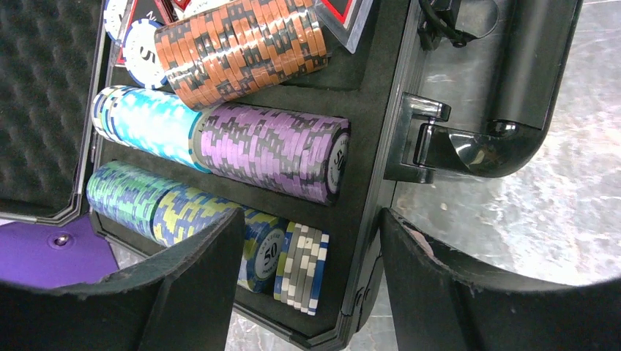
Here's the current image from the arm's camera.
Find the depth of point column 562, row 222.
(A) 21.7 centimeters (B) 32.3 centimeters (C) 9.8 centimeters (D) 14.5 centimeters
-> D
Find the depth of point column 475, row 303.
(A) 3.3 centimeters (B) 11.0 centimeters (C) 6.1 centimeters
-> C
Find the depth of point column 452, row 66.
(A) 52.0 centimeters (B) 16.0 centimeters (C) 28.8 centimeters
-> B
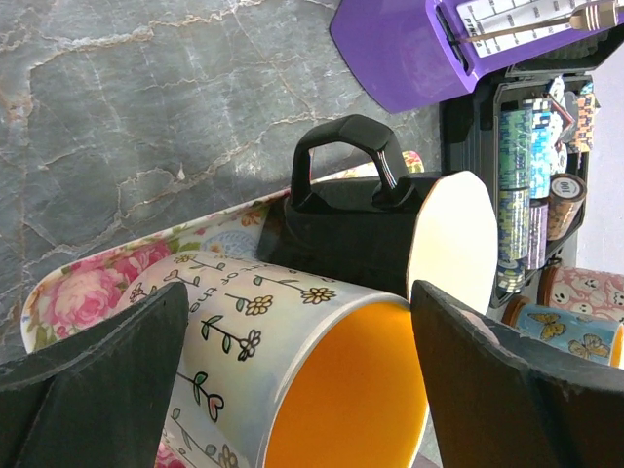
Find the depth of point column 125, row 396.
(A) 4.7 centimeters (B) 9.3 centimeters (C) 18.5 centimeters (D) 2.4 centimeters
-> B
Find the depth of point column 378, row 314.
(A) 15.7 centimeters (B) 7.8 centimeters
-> A
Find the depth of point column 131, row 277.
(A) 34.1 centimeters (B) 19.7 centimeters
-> B
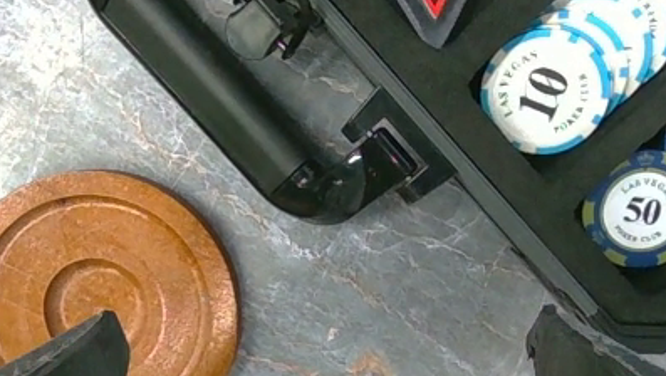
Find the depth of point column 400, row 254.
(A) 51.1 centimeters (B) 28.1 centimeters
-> B
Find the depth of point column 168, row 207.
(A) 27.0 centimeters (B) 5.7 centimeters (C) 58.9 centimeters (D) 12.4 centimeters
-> A
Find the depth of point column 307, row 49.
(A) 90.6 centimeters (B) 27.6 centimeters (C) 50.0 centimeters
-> B
